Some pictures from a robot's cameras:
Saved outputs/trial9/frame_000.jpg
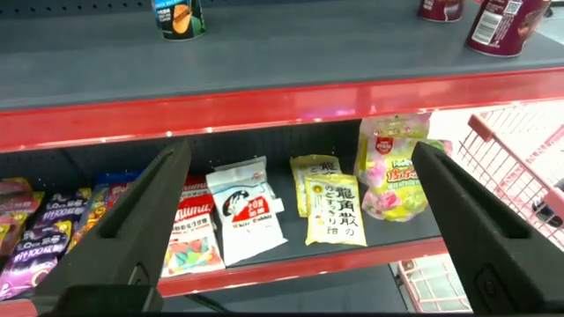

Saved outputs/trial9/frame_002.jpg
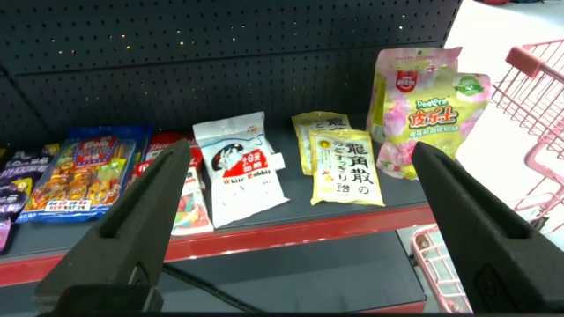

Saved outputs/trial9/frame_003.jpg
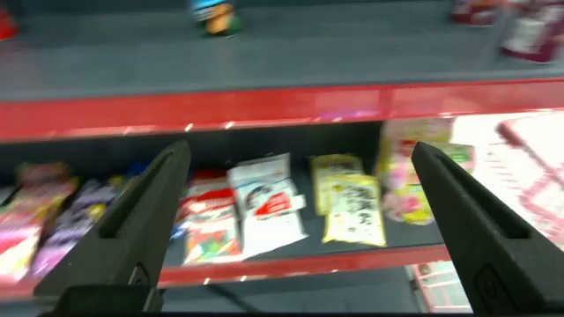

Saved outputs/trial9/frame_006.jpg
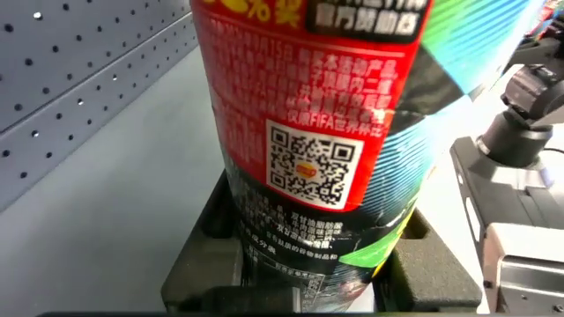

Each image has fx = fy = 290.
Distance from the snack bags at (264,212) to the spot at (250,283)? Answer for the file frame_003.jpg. It's about 0.421 metres.
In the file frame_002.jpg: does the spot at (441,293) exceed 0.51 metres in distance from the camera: Yep.
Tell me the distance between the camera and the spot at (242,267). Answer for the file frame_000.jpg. Close to 0.595 metres.
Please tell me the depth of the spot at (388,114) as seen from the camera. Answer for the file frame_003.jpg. The camera is 0.335 metres from the spot at (388,114).
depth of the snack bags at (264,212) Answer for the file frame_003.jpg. It's 0.647 metres away.
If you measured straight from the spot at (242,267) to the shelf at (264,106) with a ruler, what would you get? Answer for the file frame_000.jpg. roughly 0.400 metres
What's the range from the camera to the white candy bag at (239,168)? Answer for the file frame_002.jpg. The depth is 0.533 metres.
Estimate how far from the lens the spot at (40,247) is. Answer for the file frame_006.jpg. About 0.205 metres.
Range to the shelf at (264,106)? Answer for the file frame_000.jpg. 0.311 metres, roughly.
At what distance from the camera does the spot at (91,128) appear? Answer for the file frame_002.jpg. That's 0.619 metres.
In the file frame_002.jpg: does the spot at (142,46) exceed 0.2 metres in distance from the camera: Yep.
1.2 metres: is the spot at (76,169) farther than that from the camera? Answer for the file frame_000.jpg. Nope.
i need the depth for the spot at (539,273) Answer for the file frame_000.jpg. It's 0.069 metres away.
